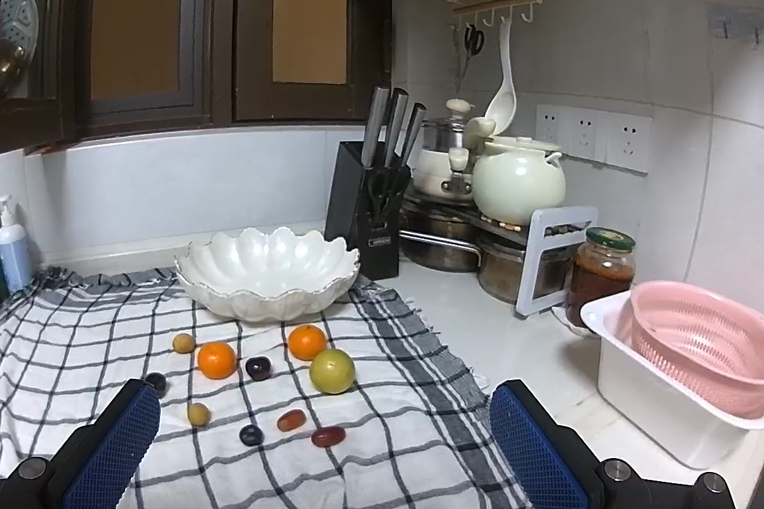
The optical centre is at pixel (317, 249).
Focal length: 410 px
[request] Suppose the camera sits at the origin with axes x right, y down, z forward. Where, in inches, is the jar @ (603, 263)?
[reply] 15.8, 0.1, 19.3
